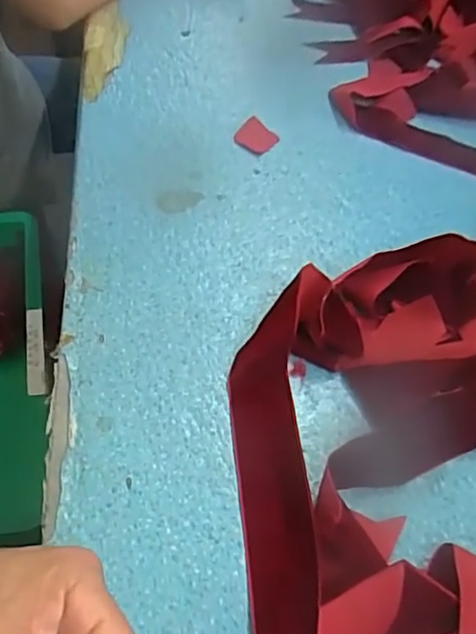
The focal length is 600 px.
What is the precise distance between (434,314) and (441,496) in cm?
11.4

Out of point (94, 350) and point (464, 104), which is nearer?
point (94, 350)

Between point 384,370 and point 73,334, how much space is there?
7.61 inches

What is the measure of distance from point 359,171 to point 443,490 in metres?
0.276

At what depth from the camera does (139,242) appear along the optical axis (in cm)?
43.5

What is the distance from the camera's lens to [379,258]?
40.1 cm

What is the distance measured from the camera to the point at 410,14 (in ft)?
2.127

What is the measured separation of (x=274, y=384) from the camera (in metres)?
0.367

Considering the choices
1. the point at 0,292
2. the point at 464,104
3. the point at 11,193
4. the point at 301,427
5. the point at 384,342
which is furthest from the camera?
the point at 11,193

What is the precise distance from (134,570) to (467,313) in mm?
272

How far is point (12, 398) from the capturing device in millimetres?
618

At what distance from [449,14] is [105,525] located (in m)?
0.616

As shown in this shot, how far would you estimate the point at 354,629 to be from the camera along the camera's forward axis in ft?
0.880

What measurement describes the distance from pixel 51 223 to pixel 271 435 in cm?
66.7

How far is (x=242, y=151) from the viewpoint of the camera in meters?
0.516

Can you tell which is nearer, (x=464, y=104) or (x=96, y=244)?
(x=96, y=244)

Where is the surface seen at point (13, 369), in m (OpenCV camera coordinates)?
(-0.243, 0.059, 0.623)

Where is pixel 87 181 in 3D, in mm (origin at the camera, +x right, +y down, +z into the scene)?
(-120, -103, 471)

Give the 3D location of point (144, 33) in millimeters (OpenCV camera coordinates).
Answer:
(-98, -280, 625)

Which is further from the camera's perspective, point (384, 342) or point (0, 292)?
point (0, 292)

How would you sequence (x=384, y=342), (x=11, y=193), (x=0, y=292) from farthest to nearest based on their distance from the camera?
(x=11, y=193), (x=0, y=292), (x=384, y=342)

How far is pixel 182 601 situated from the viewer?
0.928 feet

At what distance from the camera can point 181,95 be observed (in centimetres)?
55.8
